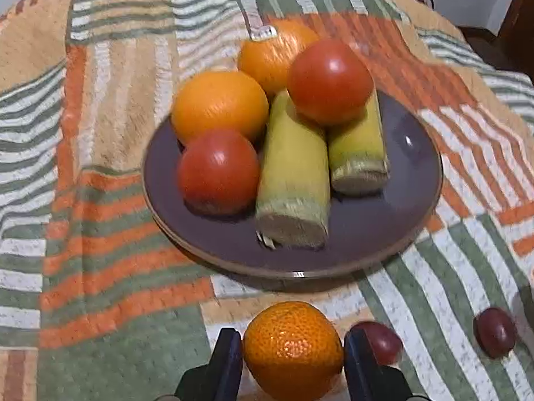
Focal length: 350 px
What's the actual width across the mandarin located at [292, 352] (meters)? 0.033
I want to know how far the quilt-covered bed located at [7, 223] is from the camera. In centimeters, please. 18.9
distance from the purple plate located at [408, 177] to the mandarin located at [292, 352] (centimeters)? 14.9
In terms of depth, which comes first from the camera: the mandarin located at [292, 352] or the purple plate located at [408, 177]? mandarin
